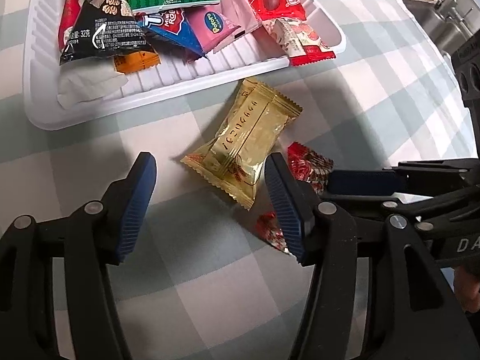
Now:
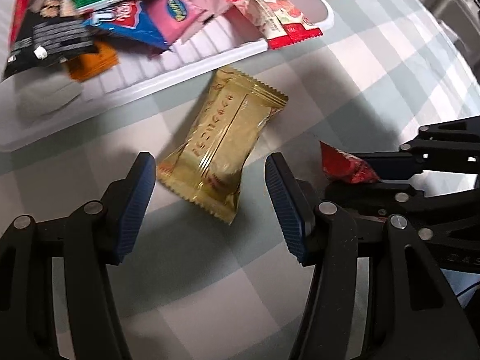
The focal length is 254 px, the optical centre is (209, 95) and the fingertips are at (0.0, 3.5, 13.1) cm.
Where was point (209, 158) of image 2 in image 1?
[236, 152]
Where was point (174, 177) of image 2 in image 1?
[203, 167]
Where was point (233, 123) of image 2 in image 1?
[256, 125]
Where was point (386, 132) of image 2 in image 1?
[382, 149]
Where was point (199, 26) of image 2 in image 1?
[231, 40]
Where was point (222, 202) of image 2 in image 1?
[243, 190]
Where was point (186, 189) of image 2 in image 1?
[213, 177]
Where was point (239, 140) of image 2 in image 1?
[261, 139]
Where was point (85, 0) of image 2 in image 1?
[138, 4]
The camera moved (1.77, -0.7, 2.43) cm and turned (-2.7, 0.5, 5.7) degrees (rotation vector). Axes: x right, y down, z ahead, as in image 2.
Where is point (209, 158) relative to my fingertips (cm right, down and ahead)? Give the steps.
In image 1: (236, 152)
Lens distortion: small
Corrected for the turn = (236, 152) rotated by (2.7, -0.5, -5.7) degrees = (238, 137)
Shift in x = 238 - 209 = 29 px
Pixels from centre = 238 - 209 = 29 px
Depth = (focal length × move right - pixels from centre × move ahead) / shift = (254 × 1.77 - 29 × 2.43) / 29 = (449.58 - 70.47) / 29 = 379.11 / 29 = 13.1 cm
Right of the camera = (x - centre x) × depth / focal length = (209 - 209) × 13.1 / 254 = 0.0 cm
Down from the camera = (y - centre y) × depth / focal length = (158 - 95) × 13.1 / 254 = 3.2 cm
Offset = (right, down, depth) - fingertips = (0.0, 3.2, 13.1) - (0.0, 3.5, 13.1) = (0.0, -0.3, 0.0) cm
Is that point where the fingertips would close? yes
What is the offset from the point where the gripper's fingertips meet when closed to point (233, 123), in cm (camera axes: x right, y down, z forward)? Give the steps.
In image 1: (256, 125)
Lens distortion: small
Corrected for the turn = (256, 125) rotated by (2.7, -0.5, -5.7) degrees = (256, 108)
Shift in x = 256 - 233 = 23 px
Pixels from centre = 256 - 209 = 47 px
Depth = (focal length × move right - pixels from centre × move ahead) / shift = (254 × 1.77 - 47 × 2.43) / 23 = (449.58 - 114.21) / 23 = 335.37 / 23 = 14.6 cm
Right of the camera = (x - centre x) × depth / focal length = (233 - 209) × 14.6 / 254 = 1.4 cm
Down from the camera = (y - centre y) × depth / focal length = (123 - 95) × 14.6 / 254 = 1.6 cm
Offset = (right, down, depth) - fingertips = (1.4, 1.6, 14.6) - (0.0, 3.5, 13.1) = (1.4, -1.9, 1.5) cm
Is that point where the fingertips would close? no
